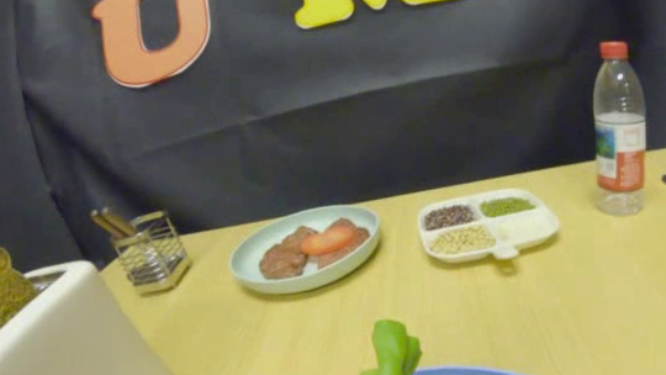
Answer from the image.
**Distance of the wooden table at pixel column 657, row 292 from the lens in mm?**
246

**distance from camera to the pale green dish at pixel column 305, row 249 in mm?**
510

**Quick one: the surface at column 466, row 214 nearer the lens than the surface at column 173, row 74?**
Yes

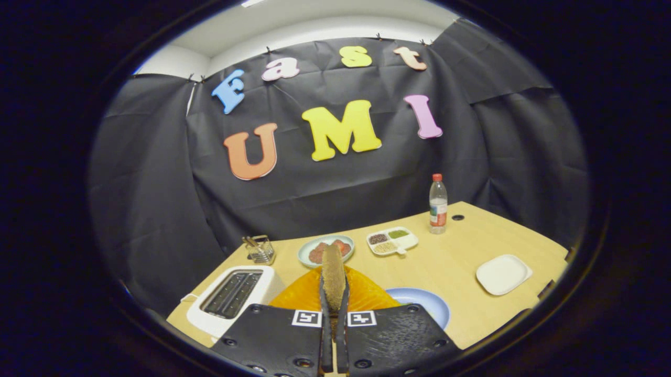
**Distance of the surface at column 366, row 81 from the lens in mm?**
748

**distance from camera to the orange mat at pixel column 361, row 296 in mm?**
86

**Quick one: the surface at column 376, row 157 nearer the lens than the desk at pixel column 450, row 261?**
No

